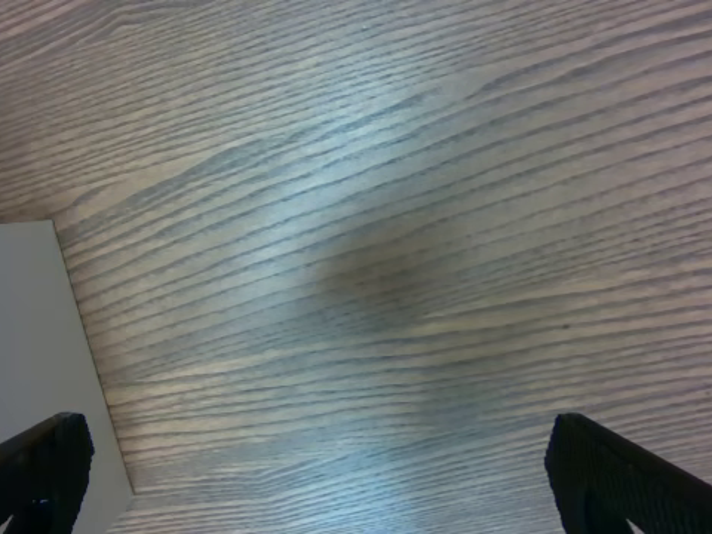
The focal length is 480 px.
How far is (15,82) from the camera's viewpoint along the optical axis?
26.1 cm

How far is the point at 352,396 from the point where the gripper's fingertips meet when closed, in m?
0.197

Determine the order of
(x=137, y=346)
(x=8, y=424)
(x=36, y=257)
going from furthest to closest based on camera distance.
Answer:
(x=137, y=346), (x=36, y=257), (x=8, y=424)

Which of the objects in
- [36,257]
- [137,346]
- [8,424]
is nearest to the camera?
[8,424]

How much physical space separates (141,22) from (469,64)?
0.180 meters

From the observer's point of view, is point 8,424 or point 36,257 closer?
point 8,424

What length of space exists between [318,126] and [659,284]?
20.3 centimetres

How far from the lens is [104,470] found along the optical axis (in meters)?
0.275

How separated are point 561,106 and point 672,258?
0.332ft

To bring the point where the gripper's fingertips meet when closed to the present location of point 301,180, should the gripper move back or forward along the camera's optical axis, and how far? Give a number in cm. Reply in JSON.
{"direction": "forward", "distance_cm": 17.3}

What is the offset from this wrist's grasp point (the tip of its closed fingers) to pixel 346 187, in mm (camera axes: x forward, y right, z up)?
(173, 3, 78)

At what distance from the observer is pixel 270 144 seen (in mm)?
265

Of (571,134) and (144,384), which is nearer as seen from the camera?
(571,134)

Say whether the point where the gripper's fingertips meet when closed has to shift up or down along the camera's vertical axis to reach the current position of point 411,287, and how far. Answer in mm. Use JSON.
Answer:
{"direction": "up", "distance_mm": 23}

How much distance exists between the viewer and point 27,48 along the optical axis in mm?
258

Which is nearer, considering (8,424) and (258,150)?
(8,424)

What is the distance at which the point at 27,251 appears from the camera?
24.6 cm

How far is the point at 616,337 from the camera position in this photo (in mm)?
278

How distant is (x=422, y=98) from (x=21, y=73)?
0.230 m

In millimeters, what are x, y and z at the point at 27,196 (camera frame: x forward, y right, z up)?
(271, -198, 43)

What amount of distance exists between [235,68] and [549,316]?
221 millimetres

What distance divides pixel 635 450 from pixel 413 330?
0.202m

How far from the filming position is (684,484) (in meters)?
0.068

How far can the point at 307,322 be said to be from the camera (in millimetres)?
280

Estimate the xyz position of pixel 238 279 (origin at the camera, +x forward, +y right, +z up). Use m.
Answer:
(0.277, -0.069, -0.007)

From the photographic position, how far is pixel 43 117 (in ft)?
0.866

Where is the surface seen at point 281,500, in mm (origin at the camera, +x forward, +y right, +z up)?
(298, -47, -147)
